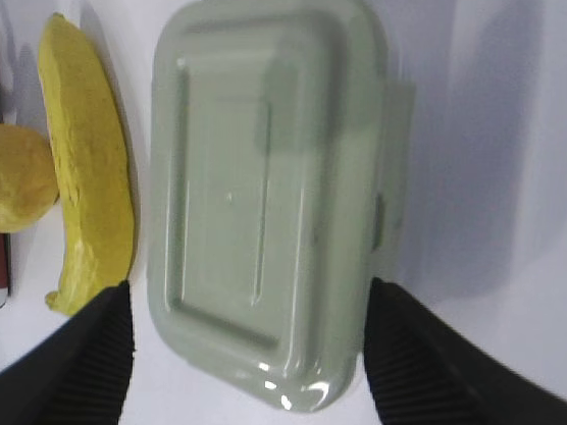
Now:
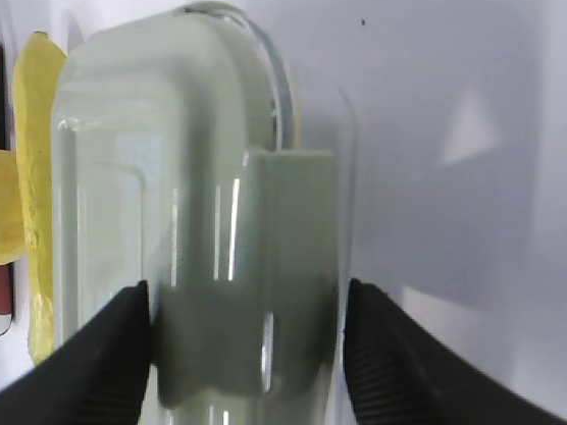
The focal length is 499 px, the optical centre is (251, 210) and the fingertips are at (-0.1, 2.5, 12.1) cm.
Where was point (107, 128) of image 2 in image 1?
[231, 69]
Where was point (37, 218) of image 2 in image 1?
[77, 174]
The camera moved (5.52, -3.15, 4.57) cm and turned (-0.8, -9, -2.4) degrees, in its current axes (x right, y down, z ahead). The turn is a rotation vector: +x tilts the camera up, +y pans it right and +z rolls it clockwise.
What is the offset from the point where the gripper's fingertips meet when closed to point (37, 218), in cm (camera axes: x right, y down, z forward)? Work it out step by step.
In image 1: (77, 174)
Lens distortion: small
Without the rotation = (77, 174) rotated by (0.8, 9, 2.4) degrees = (163, 163)
Shift in x = 163 - 37 = 126 px
Pixels from centre = 163 - 251 = -88 px
Depth = (focal length * move right - pixels from centre * move ahead) / shift = (499 * 5.52 - (-88) * 4.57) / 126 = (2754.48 - (-402.16)) / 126 = 3156.64 / 126 = 25.1 cm
Right of the camera = (x - centre x) * depth / focal length = (37 - 251) * 25.1 / 499 = -10.8 cm
Down from the camera = (y - centre y) * depth / focal length = (218 - 210) * 25.1 / 499 = 0.4 cm
Offset = (right, down, depth) - fingertips = (-10.8, 0.4, 25.1) - (-0.1, 2.5, 12.1) = (-10.7, -2.1, 13.0) cm
Is that point where the fingertips would close? no
